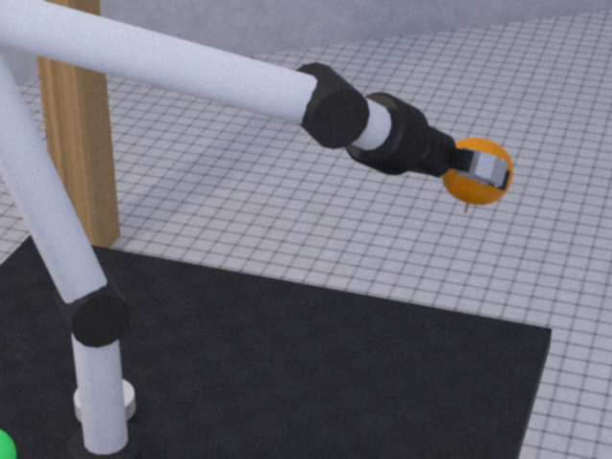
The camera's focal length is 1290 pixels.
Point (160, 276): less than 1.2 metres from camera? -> no
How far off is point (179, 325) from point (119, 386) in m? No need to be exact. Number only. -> 0.3
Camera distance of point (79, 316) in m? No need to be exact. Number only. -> 1.1
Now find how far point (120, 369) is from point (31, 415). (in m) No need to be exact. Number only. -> 0.2
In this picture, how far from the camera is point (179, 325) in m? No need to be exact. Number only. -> 1.5
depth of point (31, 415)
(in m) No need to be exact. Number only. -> 1.4
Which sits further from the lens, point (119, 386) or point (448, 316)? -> point (448, 316)
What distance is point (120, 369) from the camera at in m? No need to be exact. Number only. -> 1.2
